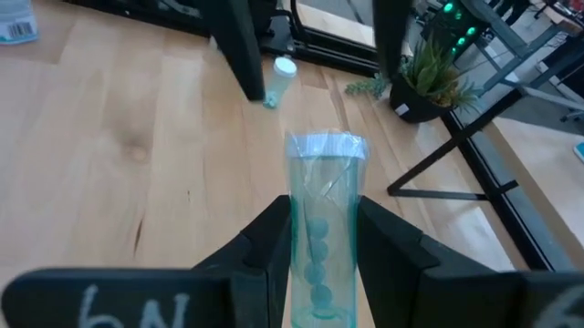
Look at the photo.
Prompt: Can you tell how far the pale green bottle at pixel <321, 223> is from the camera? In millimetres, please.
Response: 87

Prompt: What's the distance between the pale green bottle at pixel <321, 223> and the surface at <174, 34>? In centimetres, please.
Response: 39.5

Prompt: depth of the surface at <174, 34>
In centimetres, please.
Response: 39.3

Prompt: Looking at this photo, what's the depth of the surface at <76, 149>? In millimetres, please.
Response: 253

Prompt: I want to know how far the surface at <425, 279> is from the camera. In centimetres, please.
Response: 5.7

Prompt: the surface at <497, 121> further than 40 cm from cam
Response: no

